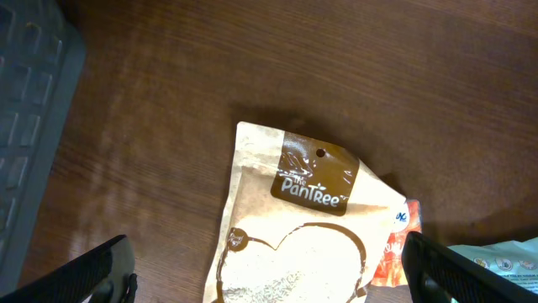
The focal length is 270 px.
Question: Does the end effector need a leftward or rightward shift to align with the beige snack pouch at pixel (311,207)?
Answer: right

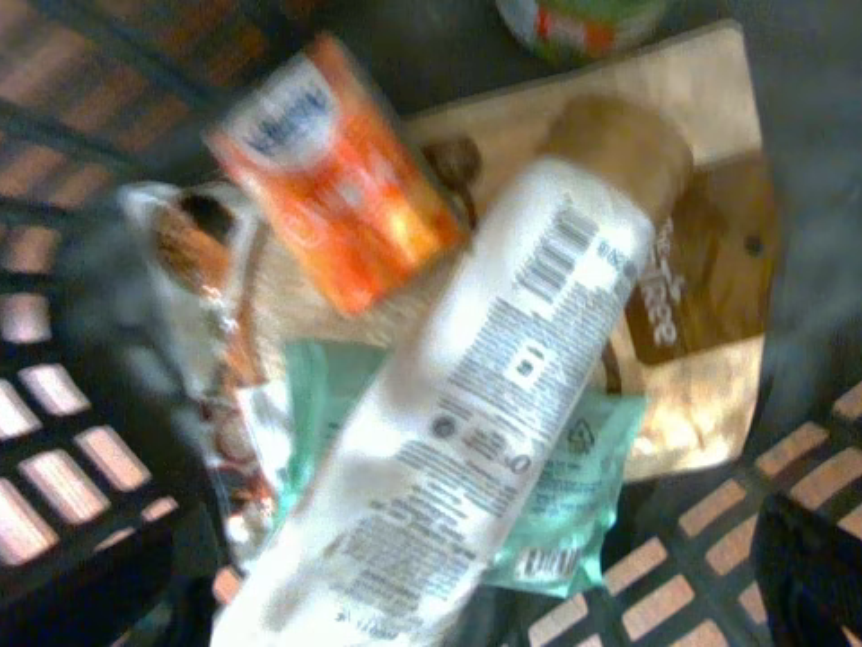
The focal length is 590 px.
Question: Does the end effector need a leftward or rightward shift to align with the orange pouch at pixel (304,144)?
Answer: left

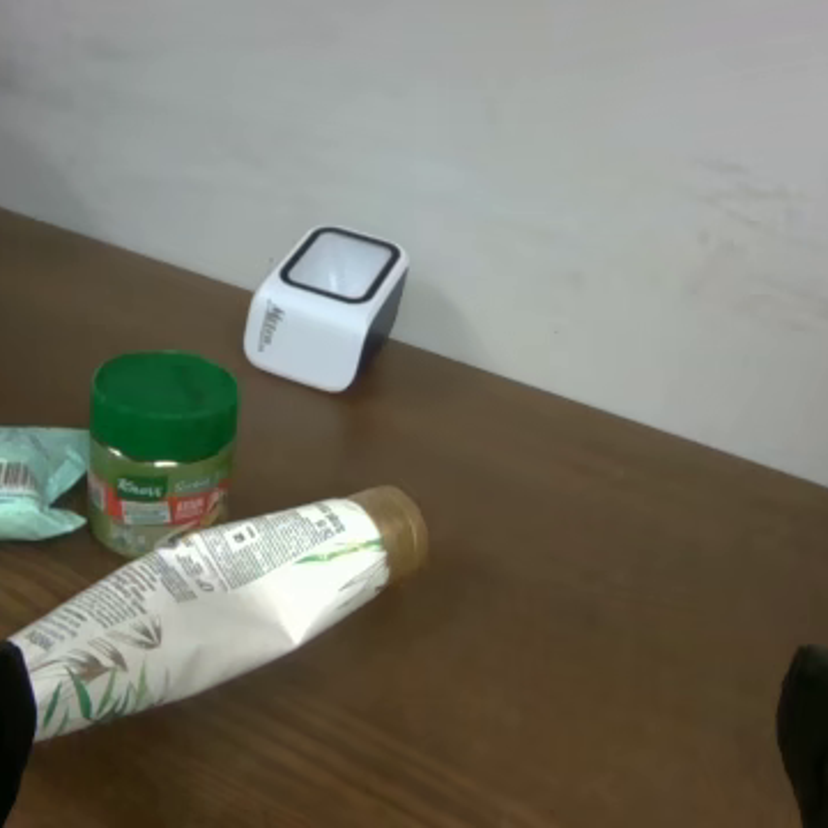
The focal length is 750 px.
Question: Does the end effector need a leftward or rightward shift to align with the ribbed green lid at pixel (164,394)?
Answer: left

